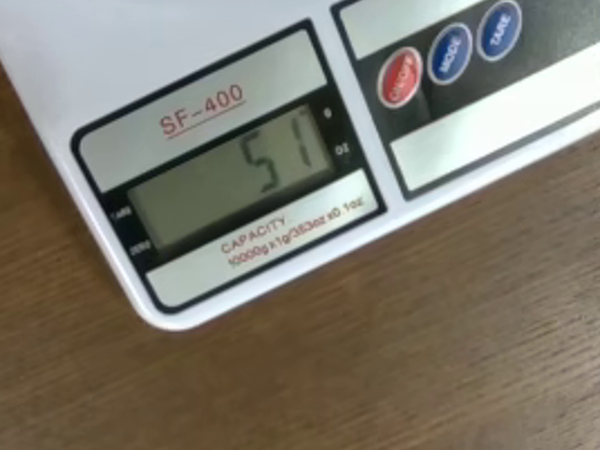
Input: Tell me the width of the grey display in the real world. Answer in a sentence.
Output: It measures about 17 millimetres.
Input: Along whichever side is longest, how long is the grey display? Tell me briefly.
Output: Around 51 millimetres, longest side.
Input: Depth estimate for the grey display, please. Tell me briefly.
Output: 190 millimetres or so.
